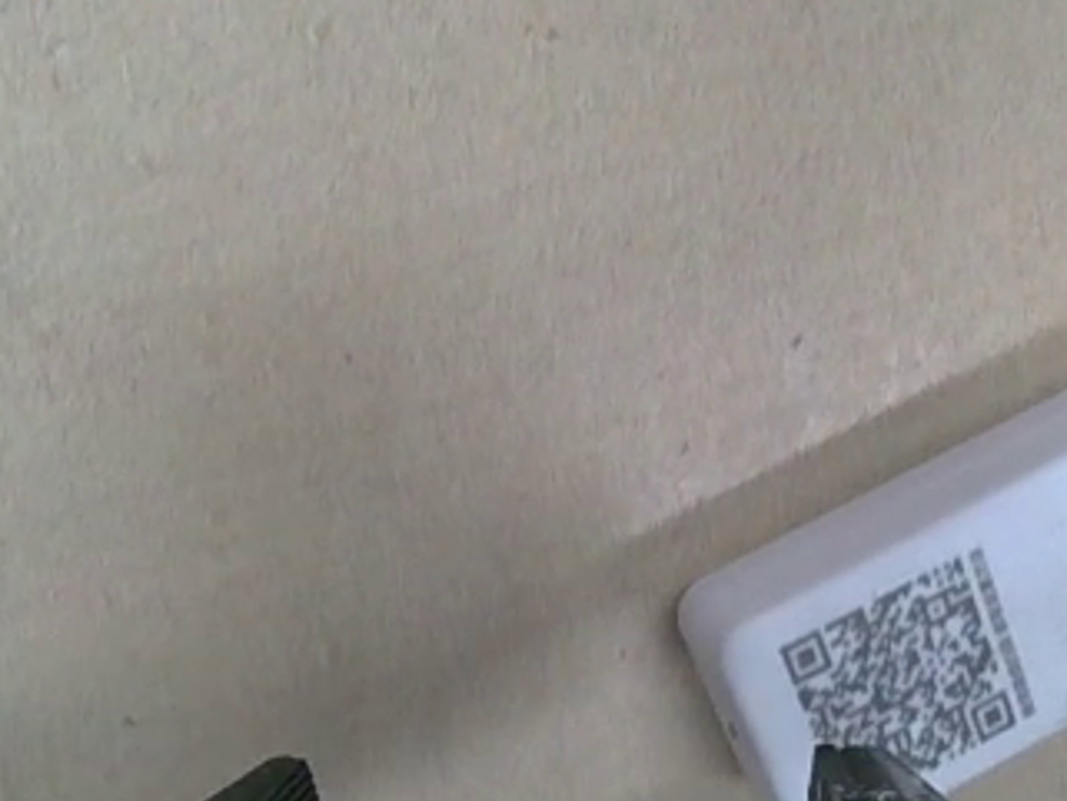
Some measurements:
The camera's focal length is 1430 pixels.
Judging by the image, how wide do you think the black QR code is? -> Approx. 0.028 m
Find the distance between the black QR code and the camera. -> Approx. 0.176 m
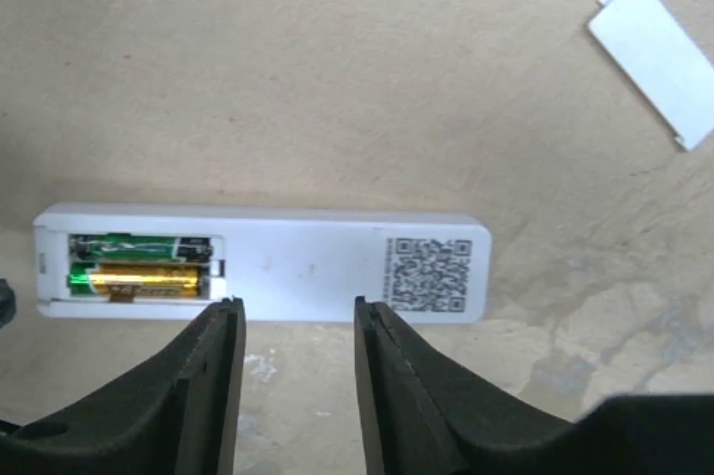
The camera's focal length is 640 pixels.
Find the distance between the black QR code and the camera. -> Approx. 0.210 m
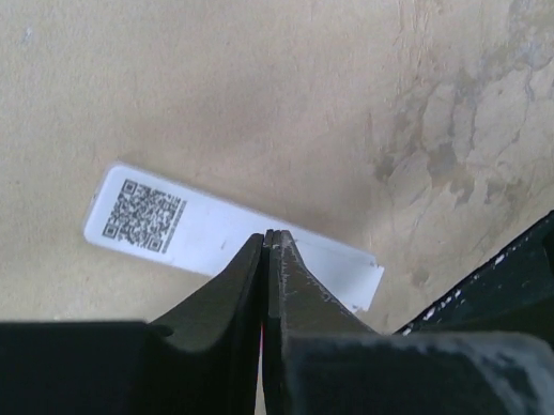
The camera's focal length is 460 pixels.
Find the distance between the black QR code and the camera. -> Approx. 0.195 m
